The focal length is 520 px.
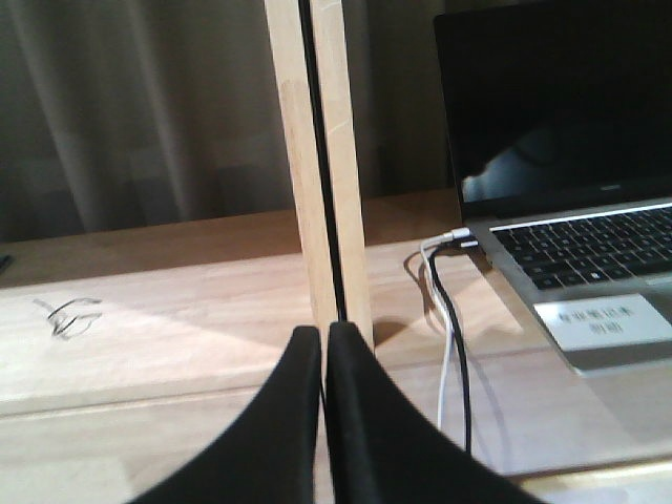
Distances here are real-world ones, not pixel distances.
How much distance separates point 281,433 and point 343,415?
0.014m

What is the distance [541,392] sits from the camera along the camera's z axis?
406 millimetres

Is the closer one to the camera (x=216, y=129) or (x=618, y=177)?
(x=618, y=177)

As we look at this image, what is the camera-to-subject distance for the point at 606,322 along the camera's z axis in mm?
370

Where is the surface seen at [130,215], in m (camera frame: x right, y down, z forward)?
(-0.271, -0.022, 0.730)

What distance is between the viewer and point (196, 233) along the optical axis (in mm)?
623

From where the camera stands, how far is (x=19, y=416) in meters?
0.384

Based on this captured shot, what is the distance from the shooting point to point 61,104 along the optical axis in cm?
66.0

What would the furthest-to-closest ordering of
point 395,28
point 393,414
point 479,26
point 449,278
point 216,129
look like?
point 216,129 > point 395,28 > point 479,26 > point 449,278 > point 393,414

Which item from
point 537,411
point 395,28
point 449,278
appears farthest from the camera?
point 395,28

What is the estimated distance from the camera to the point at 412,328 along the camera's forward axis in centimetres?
40.6

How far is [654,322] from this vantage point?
0.365 meters

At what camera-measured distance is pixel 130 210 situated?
72.8cm

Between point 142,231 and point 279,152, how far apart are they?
207 millimetres

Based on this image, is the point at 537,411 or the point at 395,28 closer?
the point at 537,411

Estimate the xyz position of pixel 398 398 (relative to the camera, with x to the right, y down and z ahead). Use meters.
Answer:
(0.012, 0.027, 0.086)

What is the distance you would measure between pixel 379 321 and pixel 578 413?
0.173m

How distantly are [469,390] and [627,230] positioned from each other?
22.0 cm

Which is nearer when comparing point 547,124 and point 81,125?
point 547,124

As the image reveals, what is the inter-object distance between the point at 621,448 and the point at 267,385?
46.4 centimetres

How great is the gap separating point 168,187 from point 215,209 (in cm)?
7.1

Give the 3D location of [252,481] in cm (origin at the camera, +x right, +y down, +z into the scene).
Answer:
(-0.8, 3.0, 6.2)

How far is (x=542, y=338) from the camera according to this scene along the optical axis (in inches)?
15.01
